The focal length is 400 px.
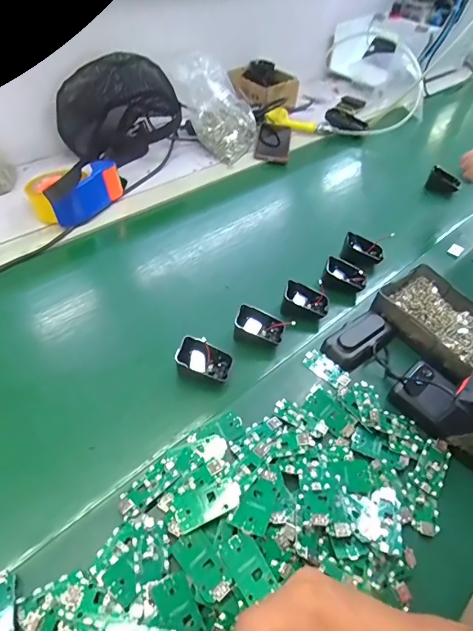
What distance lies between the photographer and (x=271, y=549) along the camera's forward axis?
36.1cm

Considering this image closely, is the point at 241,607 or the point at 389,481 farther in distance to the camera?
the point at 389,481

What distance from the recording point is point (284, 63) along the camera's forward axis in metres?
1.238

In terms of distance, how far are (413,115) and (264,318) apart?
90.9cm

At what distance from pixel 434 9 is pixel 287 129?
737 millimetres

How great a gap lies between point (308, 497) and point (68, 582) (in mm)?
230

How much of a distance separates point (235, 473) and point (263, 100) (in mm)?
934

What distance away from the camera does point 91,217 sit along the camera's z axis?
0.724m

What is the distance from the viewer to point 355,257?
680 millimetres

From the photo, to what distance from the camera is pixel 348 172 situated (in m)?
1.052

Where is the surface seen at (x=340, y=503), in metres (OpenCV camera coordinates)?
(0.105, 0.189, 0.402)

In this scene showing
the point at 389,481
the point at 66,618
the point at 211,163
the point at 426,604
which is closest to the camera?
the point at 66,618

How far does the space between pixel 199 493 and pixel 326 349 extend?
0.248 meters

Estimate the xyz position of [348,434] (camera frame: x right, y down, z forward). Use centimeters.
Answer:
(13.0, 13.8, 46.8)

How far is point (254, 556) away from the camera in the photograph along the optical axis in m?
0.356

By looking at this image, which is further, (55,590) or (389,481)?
(389,481)

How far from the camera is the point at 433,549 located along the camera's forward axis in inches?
15.92

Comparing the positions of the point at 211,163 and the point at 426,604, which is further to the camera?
the point at 211,163

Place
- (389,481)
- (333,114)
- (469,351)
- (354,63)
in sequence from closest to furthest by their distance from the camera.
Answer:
1. (389,481)
2. (469,351)
3. (333,114)
4. (354,63)

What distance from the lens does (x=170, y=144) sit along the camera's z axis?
3.025 feet

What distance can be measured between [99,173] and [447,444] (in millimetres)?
662

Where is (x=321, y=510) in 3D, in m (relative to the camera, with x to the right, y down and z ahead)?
(0.083, 0.191, 0.394)

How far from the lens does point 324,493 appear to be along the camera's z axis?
1.330ft
